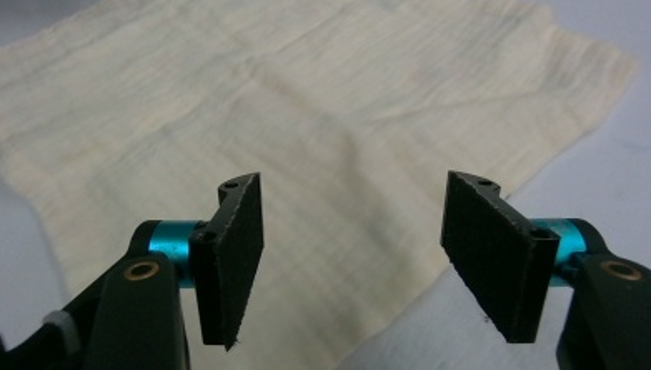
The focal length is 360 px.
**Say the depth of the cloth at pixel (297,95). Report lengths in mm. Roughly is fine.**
That's 199 millimeters.

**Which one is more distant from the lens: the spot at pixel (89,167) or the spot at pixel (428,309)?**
The spot at pixel (89,167) is deeper.

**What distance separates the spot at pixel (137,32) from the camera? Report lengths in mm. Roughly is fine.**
It's about 238 millimeters away.

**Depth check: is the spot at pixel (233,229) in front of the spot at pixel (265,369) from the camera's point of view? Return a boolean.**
True

